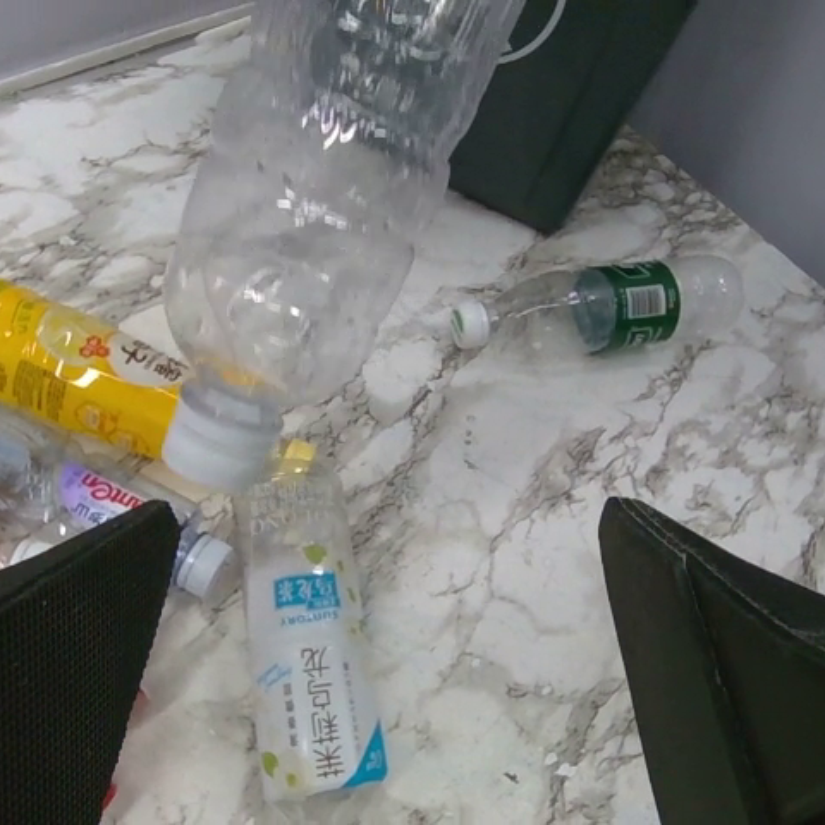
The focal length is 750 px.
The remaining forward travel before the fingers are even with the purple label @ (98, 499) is 13.8 cm.
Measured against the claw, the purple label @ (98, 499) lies left.
